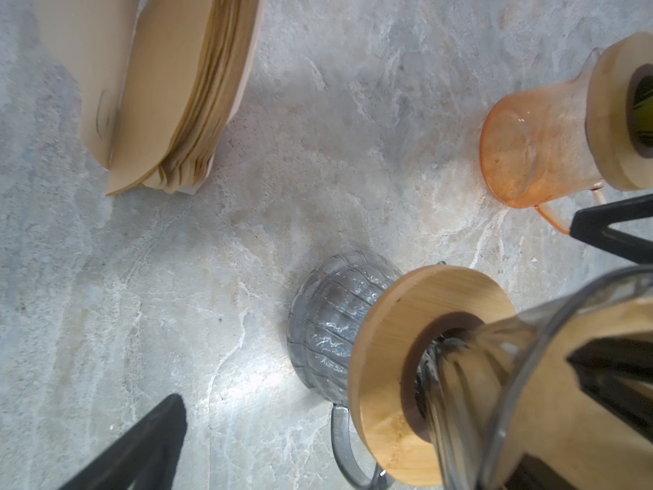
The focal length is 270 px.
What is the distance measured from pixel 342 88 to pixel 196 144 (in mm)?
135

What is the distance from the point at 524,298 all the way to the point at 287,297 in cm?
27.3

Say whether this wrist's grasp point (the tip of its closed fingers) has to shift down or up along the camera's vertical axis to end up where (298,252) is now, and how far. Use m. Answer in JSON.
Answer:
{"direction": "up", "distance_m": 0.047}

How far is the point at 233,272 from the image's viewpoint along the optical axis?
7.84 inches

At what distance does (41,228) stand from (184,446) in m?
0.16

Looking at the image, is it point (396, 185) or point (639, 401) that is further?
point (396, 185)

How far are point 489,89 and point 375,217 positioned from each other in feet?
0.59

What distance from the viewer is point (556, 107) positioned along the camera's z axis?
0.22m

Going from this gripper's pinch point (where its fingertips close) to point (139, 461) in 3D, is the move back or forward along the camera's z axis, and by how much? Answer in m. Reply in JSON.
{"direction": "back", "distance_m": 0.025}

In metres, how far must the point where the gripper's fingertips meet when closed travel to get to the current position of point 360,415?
0.03

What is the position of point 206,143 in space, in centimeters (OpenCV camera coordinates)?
(-6.4, -5.0, 14.5)

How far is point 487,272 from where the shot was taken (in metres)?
0.29

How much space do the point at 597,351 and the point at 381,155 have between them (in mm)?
186

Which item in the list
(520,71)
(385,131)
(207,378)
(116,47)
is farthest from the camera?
(520,71)

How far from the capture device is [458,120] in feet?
0.89

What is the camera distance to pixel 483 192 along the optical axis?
0.938 feet

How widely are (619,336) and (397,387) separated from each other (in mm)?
77

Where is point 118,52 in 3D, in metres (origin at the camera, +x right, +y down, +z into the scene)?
(-0.118, -0.102, 0.155)

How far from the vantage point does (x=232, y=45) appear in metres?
0.12

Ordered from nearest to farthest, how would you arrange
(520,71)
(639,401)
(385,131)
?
1. (639,401)
2. (385,131)
3. (520,71)

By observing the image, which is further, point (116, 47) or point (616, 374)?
point (116, 47)

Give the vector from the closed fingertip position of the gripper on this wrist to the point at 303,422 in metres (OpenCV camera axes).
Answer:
(-0.016, 0.083, 0.129)

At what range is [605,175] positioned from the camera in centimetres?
20.2

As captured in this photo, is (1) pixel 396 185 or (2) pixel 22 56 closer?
(2) pixel 22 56

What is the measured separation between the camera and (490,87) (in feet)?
0.94

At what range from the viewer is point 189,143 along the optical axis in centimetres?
14.3

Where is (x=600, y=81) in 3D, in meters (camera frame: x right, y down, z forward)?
(0.183, -0.102, 0.190)
